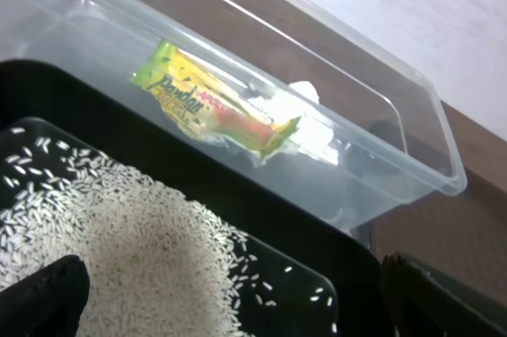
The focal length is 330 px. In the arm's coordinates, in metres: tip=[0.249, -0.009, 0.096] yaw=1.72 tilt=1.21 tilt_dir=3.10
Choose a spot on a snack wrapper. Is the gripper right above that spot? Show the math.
Snack wrapper: pixel (204, 105)
Where the gripper would land: below the picture
Gap right in the picture: about 0.005 m
Gap up in the picture: about 0.128 m
Picture right, in the arm's axes = (cos(yaw), sin(yaw)) = (cos(1.72), sin(1.72)) = (-0.149, 0.989)
Picture up, in the arm's axes = (-sin(yaw), cos(yaw)) = (-0.989, -0.149)
Move = gap right * picture right + gap up * picture up = 0.005 * (-0.149, 0.989) + 0.128 * (-0.989, -0.149) = (-0.127, -0.014) m
New position = tip + move = (0.249, -0.009) + (-0.127, -0.014) = (0.122, -0.023) m
Length of the move = sqrt((-0.127)^2 + (-0.014)^2) = 0.128 m
Lined up (within 0.02 m)? 0.128 >= 0.02, so no
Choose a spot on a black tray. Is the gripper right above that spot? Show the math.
Black tray: pixel (21, 89)
Where the gripper would land: below the picture
Gap right in the picture: about -0.098 m
Gap up in the picture: about 0.116 m
Picture right, in the arm's axes = (cos(yaw), sin(yaw)) = (cos(1.72), sin(1.72)) = (-0.149, 0.989)
Picture up, in the arm's axes = (-sin(yaw), cos(yaw)) = (-0.989, -0.149)
Move = gap right * picture right + gap up * picture up = -0.098 * (-0.149, 0.989) + 0.116 * (-0.989, -0.149) = (-0.100, -0.114) m
New position = tip + move = (0.249, -0.009) + (-0.100, -0.114) = (0.149, -0.123) m
Length of the move = sqrt((-0.100)^2 + (-0.114)^2) = 0.152 m
Lined up (within 0.02 m)? 0.152 >= 0.02, so no
